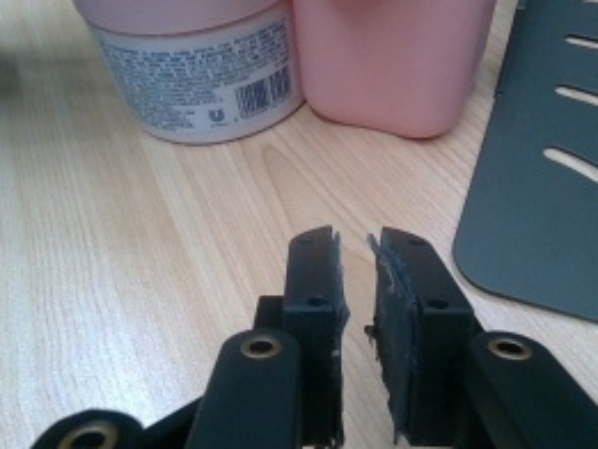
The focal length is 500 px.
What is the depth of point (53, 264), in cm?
17.9
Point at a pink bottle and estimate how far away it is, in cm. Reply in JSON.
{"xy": [392, 28], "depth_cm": 16.9}
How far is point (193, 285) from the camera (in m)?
0.17
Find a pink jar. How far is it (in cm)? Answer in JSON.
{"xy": [193, 30], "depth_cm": 17.1}
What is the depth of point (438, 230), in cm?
17.3
